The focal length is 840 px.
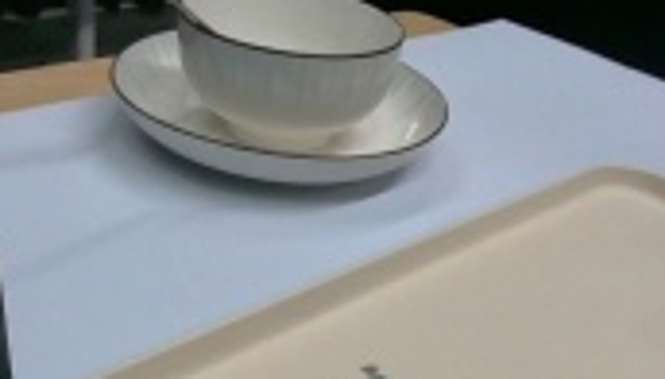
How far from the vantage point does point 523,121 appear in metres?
0.56

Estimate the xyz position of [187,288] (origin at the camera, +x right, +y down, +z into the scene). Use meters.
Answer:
(-0.058, 0.040, 0.338)

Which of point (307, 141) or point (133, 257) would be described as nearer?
point (133, 257)

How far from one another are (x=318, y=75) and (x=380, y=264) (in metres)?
0.10

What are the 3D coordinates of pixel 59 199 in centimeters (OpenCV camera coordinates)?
(-12.5, 0.5, 38.7)

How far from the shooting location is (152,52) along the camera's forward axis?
0.49m

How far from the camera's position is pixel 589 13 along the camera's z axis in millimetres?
1326

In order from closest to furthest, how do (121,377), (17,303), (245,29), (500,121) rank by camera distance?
(121,377) → (17,303) → (245,29) → (500,121)

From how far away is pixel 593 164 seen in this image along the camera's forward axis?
509 mm

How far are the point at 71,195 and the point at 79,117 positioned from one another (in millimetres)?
86

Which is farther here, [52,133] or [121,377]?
[52,133]

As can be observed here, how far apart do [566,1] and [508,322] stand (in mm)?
1119

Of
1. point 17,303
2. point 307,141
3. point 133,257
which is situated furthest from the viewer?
point 307,141

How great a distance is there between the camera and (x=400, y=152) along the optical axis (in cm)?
41.1

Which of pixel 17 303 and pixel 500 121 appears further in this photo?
pixel 500 121

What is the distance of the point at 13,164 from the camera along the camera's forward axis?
410 millimetres

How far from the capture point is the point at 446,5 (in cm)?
158.8

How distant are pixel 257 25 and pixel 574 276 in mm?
221

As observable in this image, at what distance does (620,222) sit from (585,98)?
0.20 m

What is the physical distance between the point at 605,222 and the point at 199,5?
241mm

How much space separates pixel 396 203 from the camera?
429mm

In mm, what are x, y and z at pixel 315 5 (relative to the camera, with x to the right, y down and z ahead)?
(-10, -103, 482)

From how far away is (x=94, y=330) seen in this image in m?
0.31
